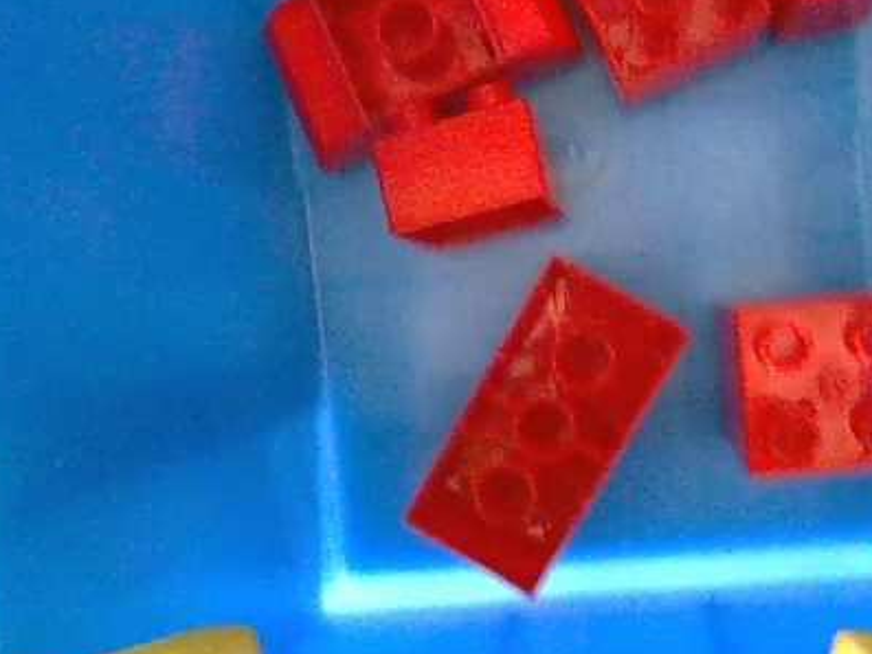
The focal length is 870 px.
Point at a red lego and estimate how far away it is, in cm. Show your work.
Position in the image: (585, 361)
Edge pixels: (468, 556), (624, 291)
Size in pixels = √((624 − 468)² + (556 − 291)²) = 308 px
Actual size ≈ 6.3 cm
Depth = focal length × actual size ÷ size in pixels = 870 × 6.3 ÷ 308 = 17.8 cm
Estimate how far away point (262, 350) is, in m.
0.173
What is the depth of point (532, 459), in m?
0.175
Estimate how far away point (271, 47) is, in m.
0.181
